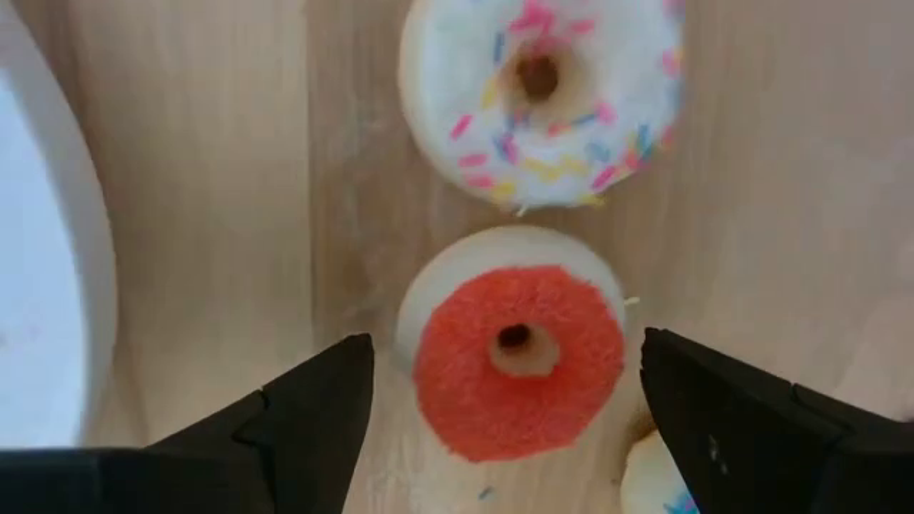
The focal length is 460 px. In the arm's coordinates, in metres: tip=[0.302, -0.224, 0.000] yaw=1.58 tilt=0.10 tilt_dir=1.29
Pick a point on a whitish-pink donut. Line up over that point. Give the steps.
Whitish-pink donut: at (540, 97)
Where the gripper would land: (503, 342)
Offset right in the image: about 0.005 m
Offset up in the image: about 0.055 m
Image right, in the arm's axes = (cos(yaw), sin(yaw)) = (cos(1.58), sin(1.58)) = (-0.009, 1.000)
Image up, in the arm's axes = (-sin(yaw), cos(yaw)) = (-1.000, -0.009)
Move = offset right * image right + offset up * image up = 0.005 * (-0.009, 1.000) + 0.055 * (-1.000, -0.009) = (-0.055, 0.005) m
Target = tip + move = (0.302, -0.224) + (-0.055, 0.005) = (0.247, -0.219) m
Length of the move = sqrt((-0.055)^2 + 0.005^2) = 0.055 m
Lined up to begin with (within 0.02 m)? 0.055 >= 0.02, so no
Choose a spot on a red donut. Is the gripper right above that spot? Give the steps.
Red donut: at (520, 361)
Where the gripper would land: (503, 342)
Offset right in the image: about 0.002 m
Offset up in the image: about 0.002 m
Image right, in the arm's axes = (cos(yaw), sin(yaw)) = (cos(1.58), sin(1.58)) = (-0.009, 1.000)
Image up, in the arm's axes = (-sin(yaw), cos(yaw)) = (-1.000, -0.009)
Move = offset right * image right + offset up * image up = 0.002 * (-0.009, 1.000) + 0.002 * (-1.000, -0.009) = (-0.002, 0.002) m
Target = tip + move = (0.302, -0.224) + (-0.002, 0.002) = (0.300, -0.222) m
Length of the move = sqrt((-0.002)^2 + 0.002^2) = 0.003 m
Lined up (within 0.02 m)? 0.003 < 0.02, so yes
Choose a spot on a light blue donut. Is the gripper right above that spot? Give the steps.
Light blue donut: at (660, 479)
Where the gripper would land: (503, 342)
Offset right in the image: about 0.042 m
Offset up in the image: about -0.038 m
Image right, in the arm's axes = (cos(yaw), sin(yaw)) = (cos(1.58), sin(1.58)) = (-0.009, 1.000)
Image up, in the arm's axes = (-sin(yaw), cos(yaw)) = (-1.000, -0.009)
Move = offset right * image right + offset up * image up = 0.042 * (-0.009, 1.000) + (-0.038) * (-1.000, -0.009) = (0.038, 0.042) m
Target = tip + move = (0.302, -0.224) + (0.038, 0.042) = (0.340, -0.182) m
Length of the move = sqrt(0.038^2 + 0.042^2) = 0.057 m
Lined up (within 0.02 m)? 0.057 >= 0.02, so no
